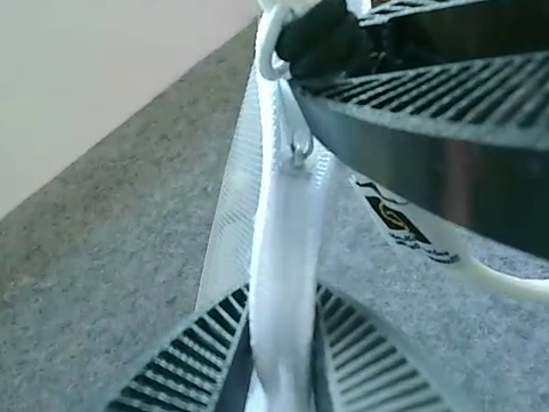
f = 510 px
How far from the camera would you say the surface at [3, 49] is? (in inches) 16.6
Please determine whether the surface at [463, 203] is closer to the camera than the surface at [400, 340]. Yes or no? Yes.
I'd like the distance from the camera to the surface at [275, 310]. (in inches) 4.4
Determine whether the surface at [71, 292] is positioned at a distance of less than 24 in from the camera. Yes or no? Yes.
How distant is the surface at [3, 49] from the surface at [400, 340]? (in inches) 17.0
